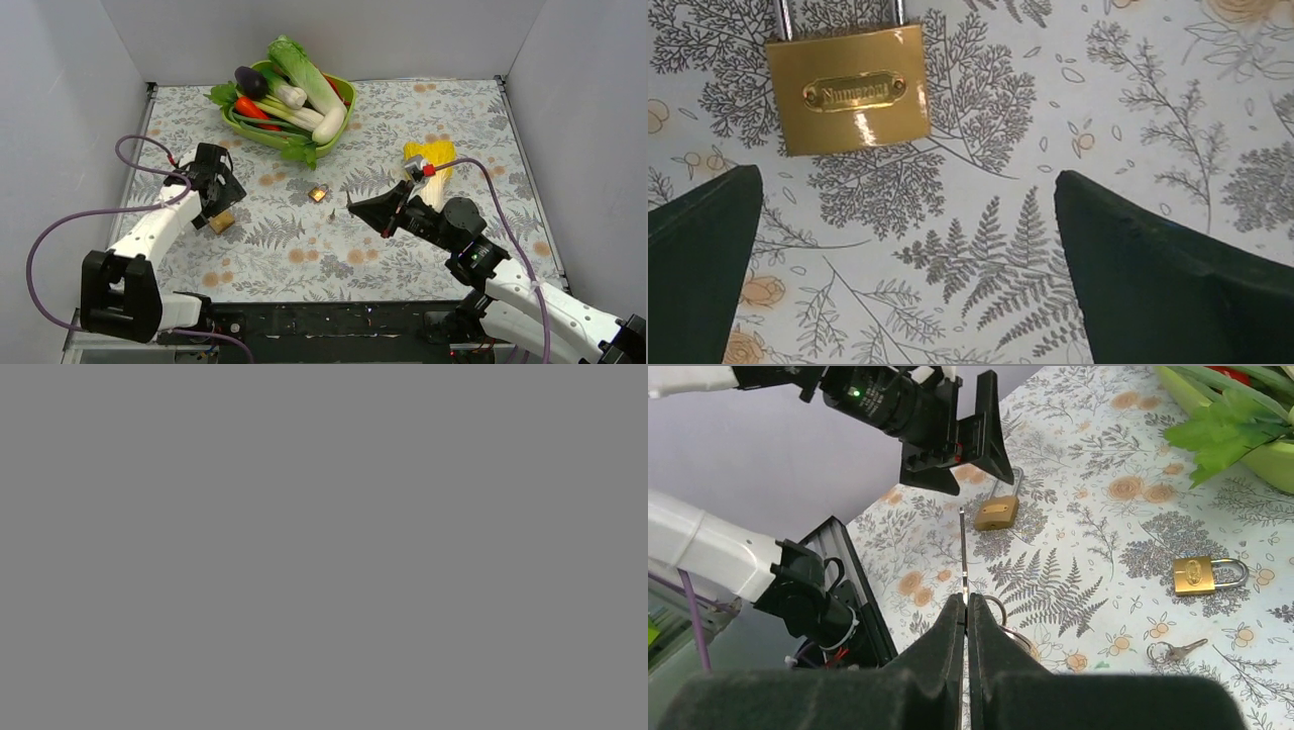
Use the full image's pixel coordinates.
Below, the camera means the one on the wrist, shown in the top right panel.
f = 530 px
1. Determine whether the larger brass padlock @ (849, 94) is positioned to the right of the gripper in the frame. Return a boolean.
False
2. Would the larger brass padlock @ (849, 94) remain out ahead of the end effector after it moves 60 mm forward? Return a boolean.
False
